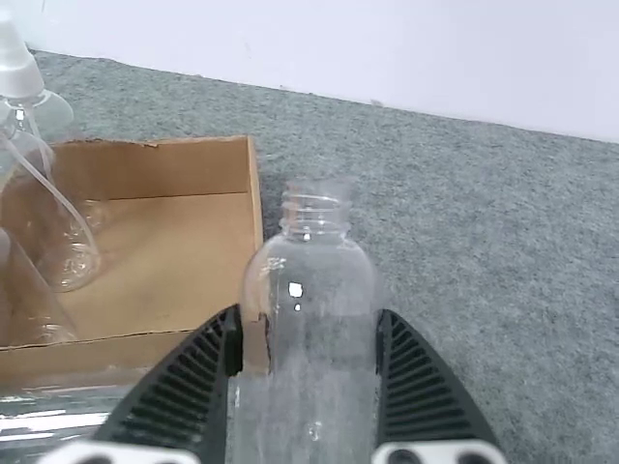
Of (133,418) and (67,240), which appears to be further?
(67,240)

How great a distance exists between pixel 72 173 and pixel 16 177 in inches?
1.49

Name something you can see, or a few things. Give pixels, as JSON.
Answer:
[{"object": "open bottle", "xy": [313, 309]}]

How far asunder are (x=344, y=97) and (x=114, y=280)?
216 millimetres

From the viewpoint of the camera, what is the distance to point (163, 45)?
0.354 meters

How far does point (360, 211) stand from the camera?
26.8cm

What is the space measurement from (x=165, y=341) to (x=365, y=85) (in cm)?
24.4

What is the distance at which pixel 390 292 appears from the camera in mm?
232

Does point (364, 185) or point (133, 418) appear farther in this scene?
point (364, 185)

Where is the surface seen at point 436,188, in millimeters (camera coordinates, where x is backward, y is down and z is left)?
(-282, -27, -84)

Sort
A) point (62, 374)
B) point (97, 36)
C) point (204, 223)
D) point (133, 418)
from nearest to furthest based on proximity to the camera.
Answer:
1. point (133, 418)
2. point (62, 374)
3. point (204, 223)
4. point (97, 36)

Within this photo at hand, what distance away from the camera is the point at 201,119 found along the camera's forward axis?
1.059 feet

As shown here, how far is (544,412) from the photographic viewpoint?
0.638 feet

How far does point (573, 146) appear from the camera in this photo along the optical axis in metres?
0.312

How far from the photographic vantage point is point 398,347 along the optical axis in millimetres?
111

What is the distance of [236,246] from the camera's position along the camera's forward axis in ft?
0.811

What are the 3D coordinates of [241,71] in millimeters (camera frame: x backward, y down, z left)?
(-351, -127, 52)

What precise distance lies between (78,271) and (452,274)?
20.0cm
